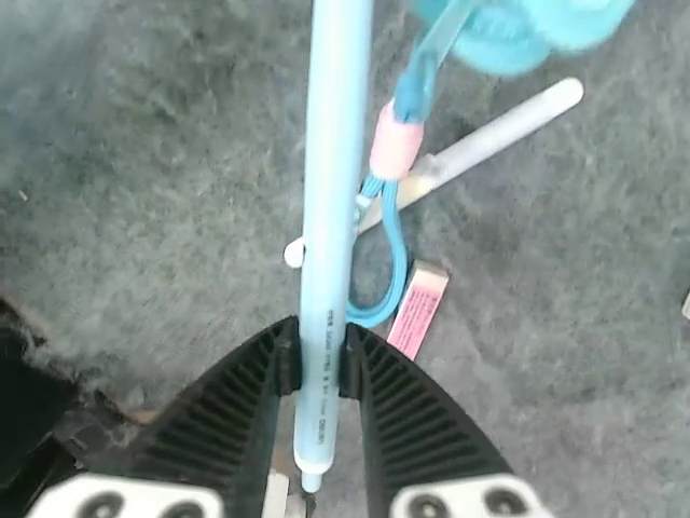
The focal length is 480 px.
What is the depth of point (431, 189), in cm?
21.3
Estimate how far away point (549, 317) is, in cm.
24.3
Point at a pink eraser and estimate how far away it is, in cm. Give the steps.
Position in the image: (427, 285)
Edges: (401, 305), (433, 316)
Size in the image = sqrt((433 - 401)^2 + (316 - 305)^2) = 34 px
True size ≈ 1.6 cm
Distance from the camera = focal length * true size / size in the image = 480 * 1.6 / 34 = 22.6 cm
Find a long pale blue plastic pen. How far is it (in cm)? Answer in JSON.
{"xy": [315, 420], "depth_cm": 13.4}
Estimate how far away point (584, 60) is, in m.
0.20
